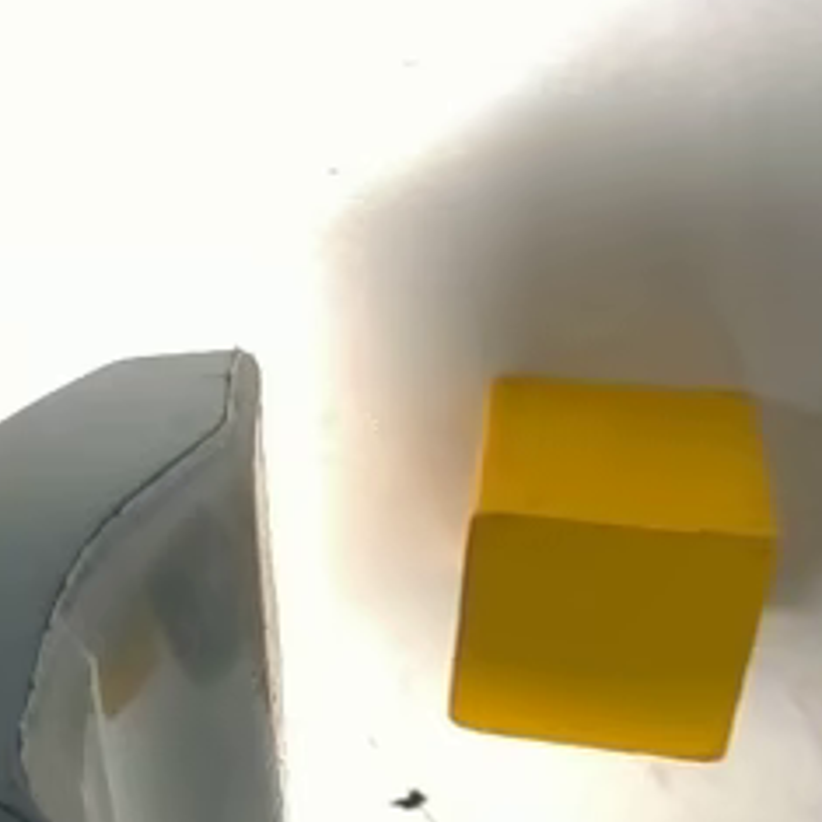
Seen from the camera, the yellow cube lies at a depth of 0.18 meters.
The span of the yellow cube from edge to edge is 0.04 meters.
